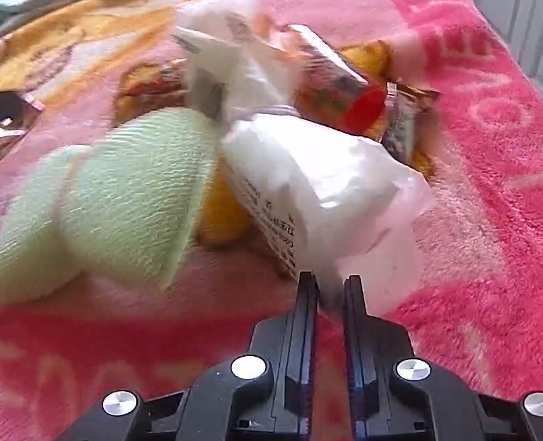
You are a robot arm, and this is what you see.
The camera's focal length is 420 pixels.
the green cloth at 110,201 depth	0.14 meters.
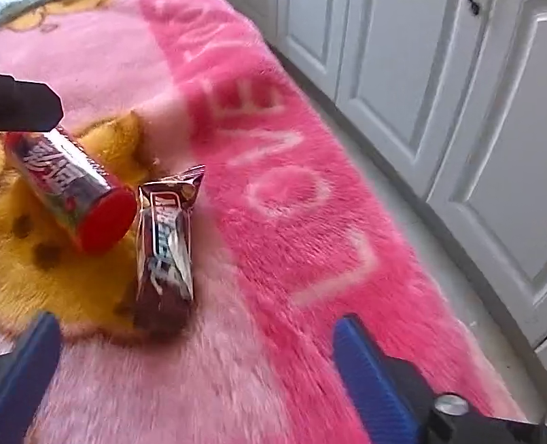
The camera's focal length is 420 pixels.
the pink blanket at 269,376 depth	0.14 meters.
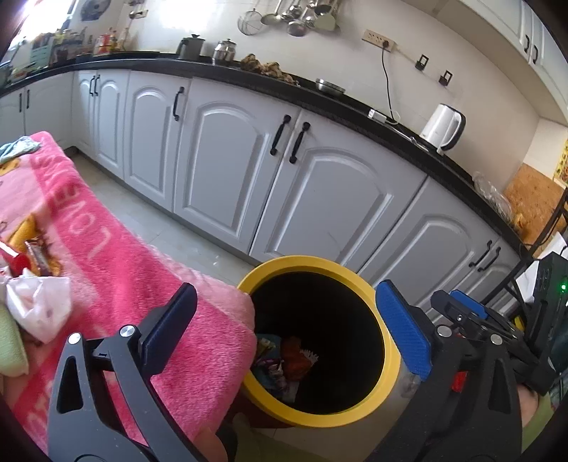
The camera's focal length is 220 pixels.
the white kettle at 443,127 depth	0.68 meters.
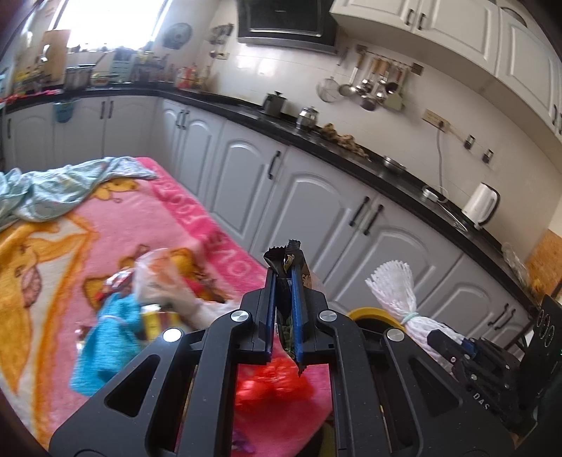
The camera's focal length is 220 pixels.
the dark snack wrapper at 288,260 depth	0.12 meters.
